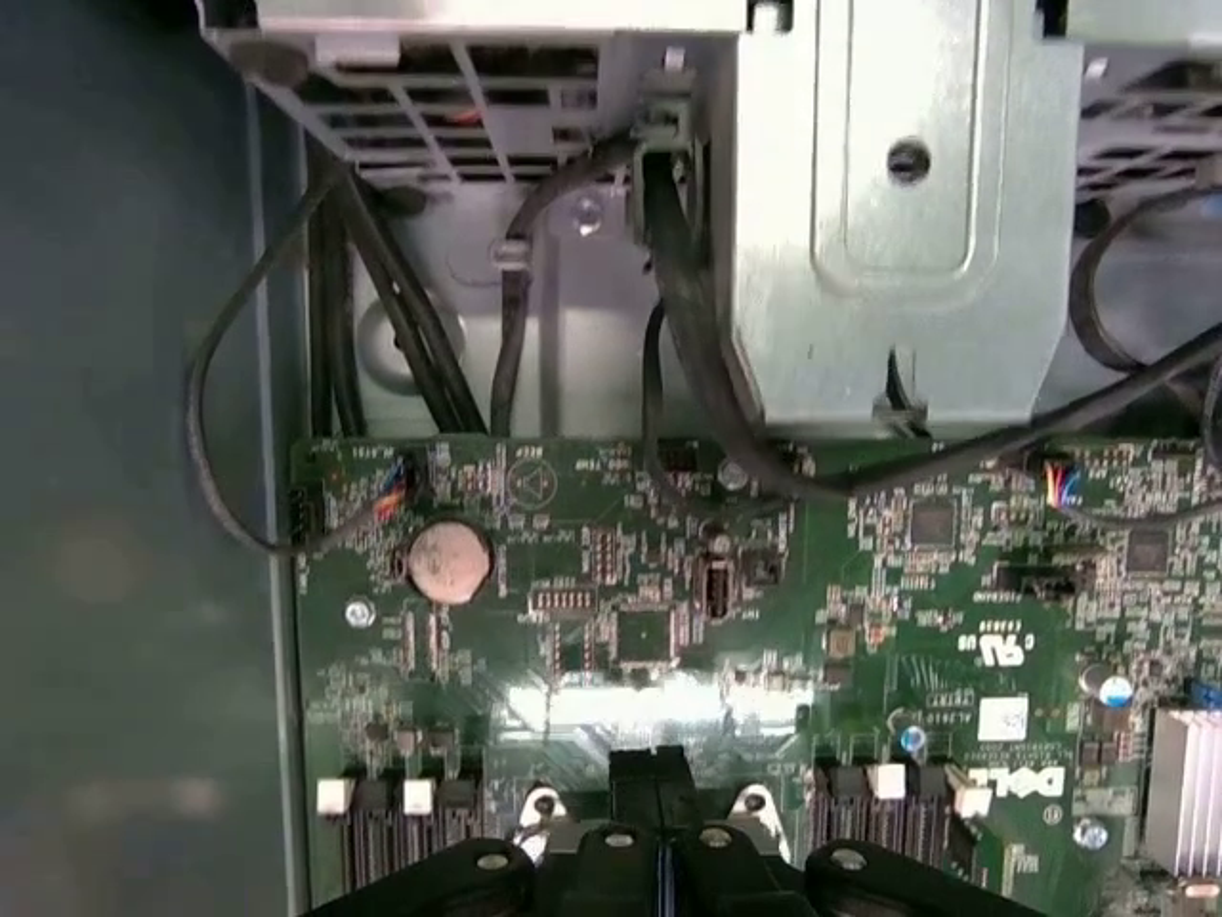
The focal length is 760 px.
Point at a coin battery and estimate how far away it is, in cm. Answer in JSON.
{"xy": [449, 558], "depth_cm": 18.5}
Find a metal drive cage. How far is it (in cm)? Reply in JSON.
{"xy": [898, 191], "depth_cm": 10.4}
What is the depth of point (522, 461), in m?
0.189
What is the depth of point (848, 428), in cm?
11.5
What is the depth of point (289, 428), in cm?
18.9
